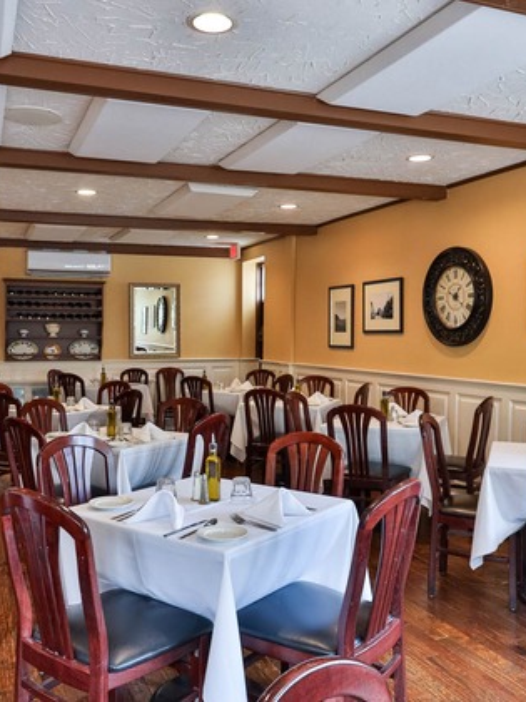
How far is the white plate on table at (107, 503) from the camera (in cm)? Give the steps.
Edges: (87, 503), (131, 503)
True size ≈ 17.0 cm
Size in pixels = 131 − 87 = 44 px
Focal length ≈ 700 px
Distance = focal length × true size / size in pixels = 700 × 17.0 / 44 = 270.5 cm
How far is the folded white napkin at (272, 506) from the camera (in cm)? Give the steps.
Edges: (242, 514), (311, 511)
True size ≈ 24.4 cm
Size in pixels = √((311 − 242)² + (514 − 511)²) = 69 px
Distance = focal length × true size / size in pixels = 700 × 24.4 / 69 = 247.5 cm
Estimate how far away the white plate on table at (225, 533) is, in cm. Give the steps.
Edges: (197, 533), (248, 533)
True size ≈ 16.6 cm
Size in pixels = 248 − 197 = 51 px
Distance = focal length × true size / size in pixels = 700 × 16.6 / 51 = 227.8 cm
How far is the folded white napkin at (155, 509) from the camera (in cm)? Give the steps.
Edges: (126, 519), (182, 525)
True size ≈ 19.7 cm
Size in pixels = √((182 − 126)² + (525 − 519)²) = 56 px
Distance = focal length × true size / size in pixels = 700 × 19.7 / 56 = 246.2 cm
